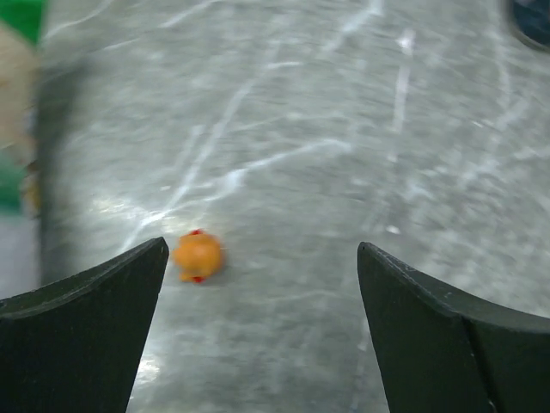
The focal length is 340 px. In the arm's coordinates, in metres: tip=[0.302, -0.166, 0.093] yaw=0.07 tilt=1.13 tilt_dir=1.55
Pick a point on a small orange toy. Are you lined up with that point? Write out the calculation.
Small orange toy: at (199, 253)
Spot straight below the gripper: (243, 263)
Error right in the image: about -0.027 m
Error up in the image: about 0.000 m
Image right, in the arm's axes = (cos(yaw), sin(yaw)) = (cos(0.07), sin(0.07)) = (0.998, 0.070)
Image up, in the arm's axes = (-sin(yaw), cos(yaw)) = (-0.070, 0.998)
Move = error right * image right + error up * image up = -0.027 * (0.998, 0.070) + 0.000 * (-0.070, 0.998) = (-0.027, -0.002) m
Goal = tip + move = (0.302, -0.166) + (-0.027, -0.002) = (0.275, -0.168) m
Distance to move = sqrt((-0.027)^2 + (-0.002)^2) = 0.027 m
Lined up (within 0.02 m)? 0.027 >= 0.02, so no
